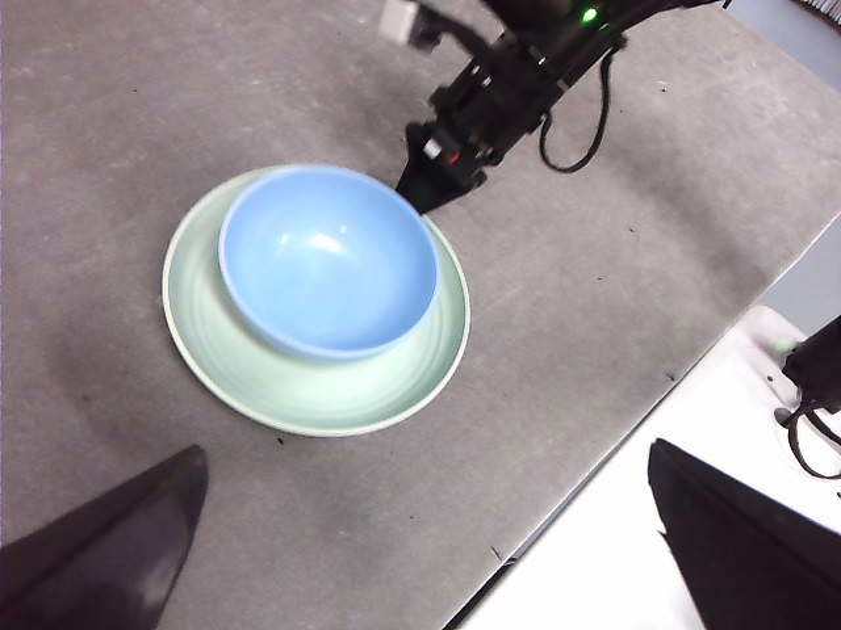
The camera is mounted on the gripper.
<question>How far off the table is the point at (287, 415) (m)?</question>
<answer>0.02</answer>
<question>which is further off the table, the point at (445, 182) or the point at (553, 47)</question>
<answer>point at (553, 47)</answer>
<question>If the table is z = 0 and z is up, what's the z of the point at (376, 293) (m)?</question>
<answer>0.03</answer>
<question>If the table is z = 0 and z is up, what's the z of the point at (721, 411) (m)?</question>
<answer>0.00</answer>
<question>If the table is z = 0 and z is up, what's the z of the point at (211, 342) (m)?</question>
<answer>0.02</answer>
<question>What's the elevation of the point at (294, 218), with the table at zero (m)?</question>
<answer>0.05</answer>
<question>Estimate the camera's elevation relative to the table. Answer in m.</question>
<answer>0.39</answer>
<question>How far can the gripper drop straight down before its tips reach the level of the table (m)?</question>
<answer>0.27</answer>
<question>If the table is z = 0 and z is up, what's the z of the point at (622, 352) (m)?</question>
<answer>0.00</answer>
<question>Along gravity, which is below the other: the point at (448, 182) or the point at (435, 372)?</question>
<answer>point at (435, 372)</answer>
